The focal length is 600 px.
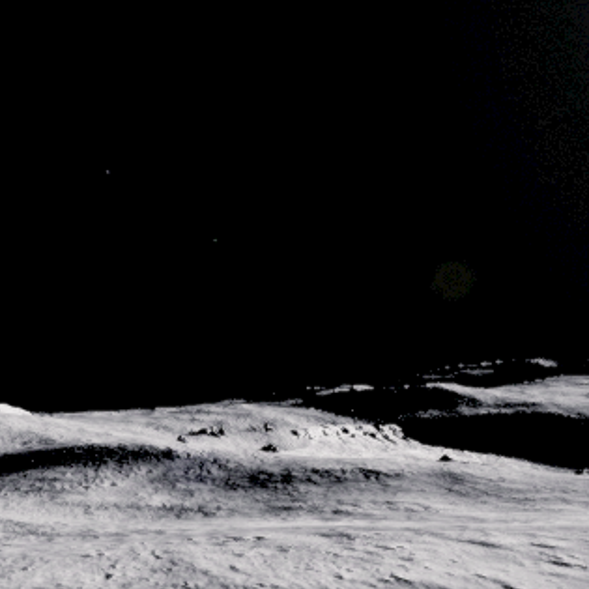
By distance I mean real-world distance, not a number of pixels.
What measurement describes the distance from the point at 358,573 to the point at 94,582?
23.7 feet

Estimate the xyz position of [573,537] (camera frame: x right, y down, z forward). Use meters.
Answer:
(10.35, 9.17, 20.45)

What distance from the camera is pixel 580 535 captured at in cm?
2088

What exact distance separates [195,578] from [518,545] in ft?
35.7

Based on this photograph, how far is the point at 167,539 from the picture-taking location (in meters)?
24.8

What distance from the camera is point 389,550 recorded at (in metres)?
18.6

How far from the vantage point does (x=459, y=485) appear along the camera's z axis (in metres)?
58.6

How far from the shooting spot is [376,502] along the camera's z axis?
2045 inches

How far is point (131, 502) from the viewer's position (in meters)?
59.5

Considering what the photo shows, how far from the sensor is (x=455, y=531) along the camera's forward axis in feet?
74.0

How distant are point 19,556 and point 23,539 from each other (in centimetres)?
1828

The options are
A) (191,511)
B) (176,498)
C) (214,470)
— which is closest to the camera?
(191,511)

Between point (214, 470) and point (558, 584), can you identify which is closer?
point (558, 584)

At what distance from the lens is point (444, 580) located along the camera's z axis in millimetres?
14943

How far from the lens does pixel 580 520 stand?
36.5m

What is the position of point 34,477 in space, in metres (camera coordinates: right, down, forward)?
(-31.24, 23.14, 73.32)

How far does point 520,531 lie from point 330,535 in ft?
25.1

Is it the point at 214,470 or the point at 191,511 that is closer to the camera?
the point at 191,511

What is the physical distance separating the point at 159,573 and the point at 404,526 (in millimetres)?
13527

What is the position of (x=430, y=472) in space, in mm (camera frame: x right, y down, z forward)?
(15991, 21213, 66221)

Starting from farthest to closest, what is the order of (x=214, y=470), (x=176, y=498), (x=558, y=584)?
(x=214, y=470) > (x=176, y=498) > (x=558, y=584)

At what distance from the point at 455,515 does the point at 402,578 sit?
31.4 meters
